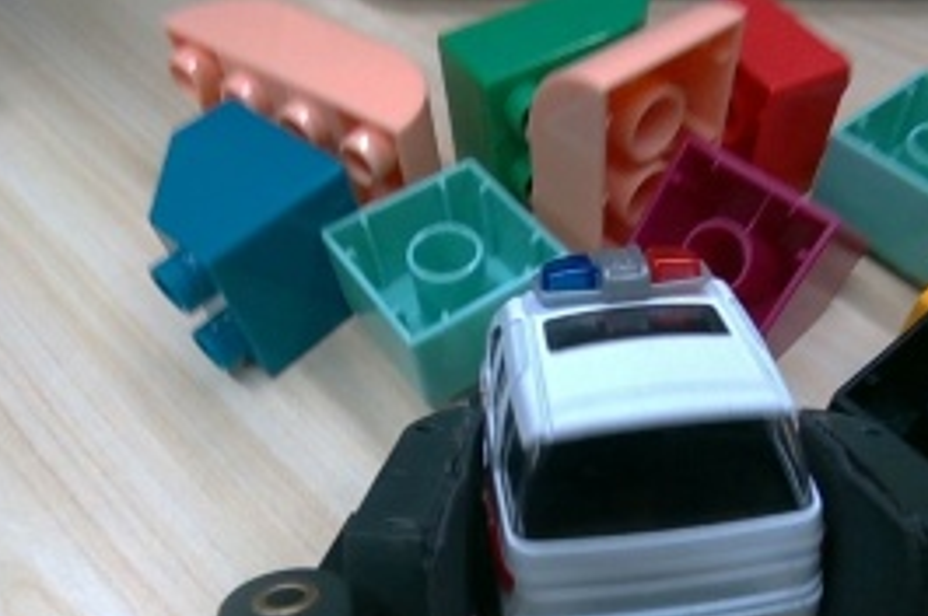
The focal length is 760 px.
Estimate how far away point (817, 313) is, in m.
0.146
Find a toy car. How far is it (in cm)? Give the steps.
Position in the image: (653, 498)
Endpoints: (485, 489), (797, 450)
Size in pixels = sqrt((797 - 485)^2 + (489 - 450)^2) = 314 px
Physical size: about 3.2 cm
Distance from the camera = focal length * physical size / size in pixels = 760 * 3.2 / 314 = 7.7 cm
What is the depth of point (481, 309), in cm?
12.3
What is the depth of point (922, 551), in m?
0.064
